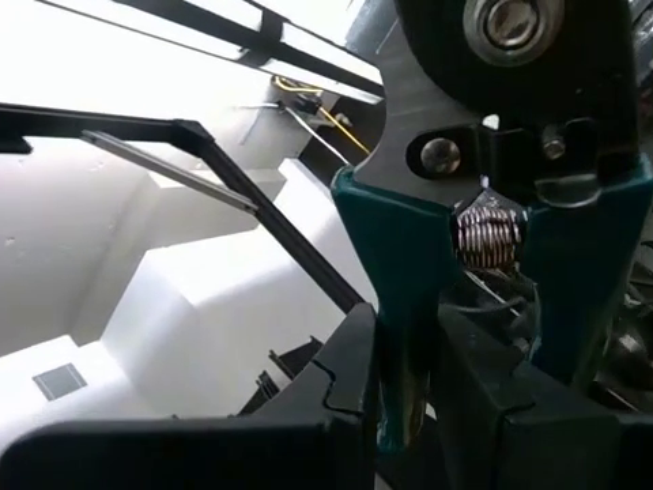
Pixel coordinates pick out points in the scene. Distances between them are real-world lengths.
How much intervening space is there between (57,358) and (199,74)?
203.7 cm

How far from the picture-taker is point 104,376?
305.9cm

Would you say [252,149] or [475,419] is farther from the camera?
[252,149]

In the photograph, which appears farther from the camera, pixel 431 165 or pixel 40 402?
pixel 40 402

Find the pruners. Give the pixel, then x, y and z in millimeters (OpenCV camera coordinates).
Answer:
(392, 369), at (15, 28, 98)

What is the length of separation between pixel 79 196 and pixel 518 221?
9.139 feet

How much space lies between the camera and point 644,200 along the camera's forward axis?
0.239 feet

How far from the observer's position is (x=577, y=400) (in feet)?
0.189

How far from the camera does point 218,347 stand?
303.3 cm

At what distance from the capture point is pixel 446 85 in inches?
2.91

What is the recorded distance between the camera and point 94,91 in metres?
2.288

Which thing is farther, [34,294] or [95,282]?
[95,282]

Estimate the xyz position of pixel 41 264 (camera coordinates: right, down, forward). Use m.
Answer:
(-1.589, 0.111, 2.594)

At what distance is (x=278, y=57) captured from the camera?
1731mm

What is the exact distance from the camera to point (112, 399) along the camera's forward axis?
9.750 feet

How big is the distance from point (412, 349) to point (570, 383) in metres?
0.037

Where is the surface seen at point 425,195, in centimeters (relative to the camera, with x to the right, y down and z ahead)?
(1.9, -1.0, 8.4)

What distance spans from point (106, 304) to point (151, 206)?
817 mm
